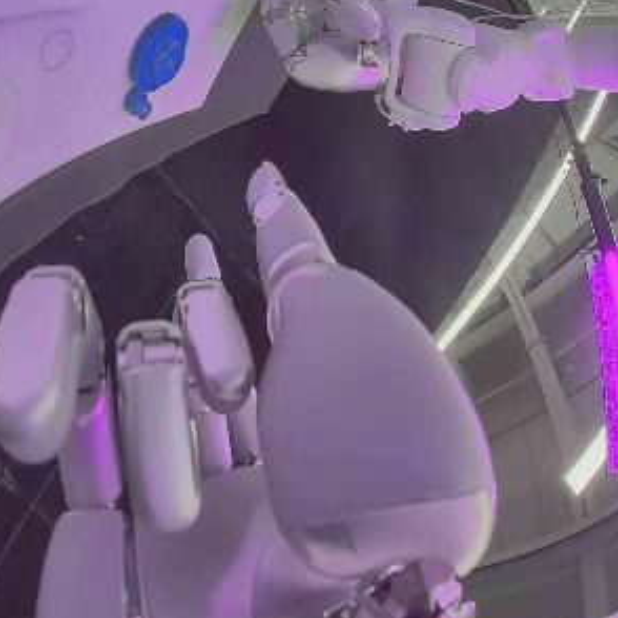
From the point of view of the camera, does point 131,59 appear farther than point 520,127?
No

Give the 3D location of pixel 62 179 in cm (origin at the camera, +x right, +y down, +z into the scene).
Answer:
(-21.3, -9.0, 17.4)

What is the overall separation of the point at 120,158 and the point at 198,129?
180 millimetres

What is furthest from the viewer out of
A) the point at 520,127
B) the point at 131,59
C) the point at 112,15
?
the point at 520,127

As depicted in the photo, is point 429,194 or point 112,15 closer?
point 112,15

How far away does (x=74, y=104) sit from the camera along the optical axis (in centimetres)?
13.6

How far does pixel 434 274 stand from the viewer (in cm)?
118.5

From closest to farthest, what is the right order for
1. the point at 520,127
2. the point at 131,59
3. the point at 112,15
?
the point at 112,15
the point at 131,59
the point at 520,127

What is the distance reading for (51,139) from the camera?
135mm

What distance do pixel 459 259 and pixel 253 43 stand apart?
43.37 inches

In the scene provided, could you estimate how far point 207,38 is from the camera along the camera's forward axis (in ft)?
0.764

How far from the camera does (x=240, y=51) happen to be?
0.327m

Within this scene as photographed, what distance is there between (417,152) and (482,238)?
45.4 cm

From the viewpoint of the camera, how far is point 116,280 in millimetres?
619

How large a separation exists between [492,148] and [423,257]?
0.455 meters

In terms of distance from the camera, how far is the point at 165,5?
0.487 ft

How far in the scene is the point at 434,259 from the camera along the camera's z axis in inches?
45.07

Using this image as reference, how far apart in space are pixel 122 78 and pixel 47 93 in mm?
74

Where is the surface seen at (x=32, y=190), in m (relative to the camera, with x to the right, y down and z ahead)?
(-0.216, -0.074, 0.145)

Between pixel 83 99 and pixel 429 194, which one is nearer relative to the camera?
pixel 83 99

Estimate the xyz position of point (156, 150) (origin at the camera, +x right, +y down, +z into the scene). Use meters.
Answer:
(-0.199, -0.168, 0.312)

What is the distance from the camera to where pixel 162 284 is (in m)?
0.746

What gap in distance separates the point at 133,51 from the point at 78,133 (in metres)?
0.069
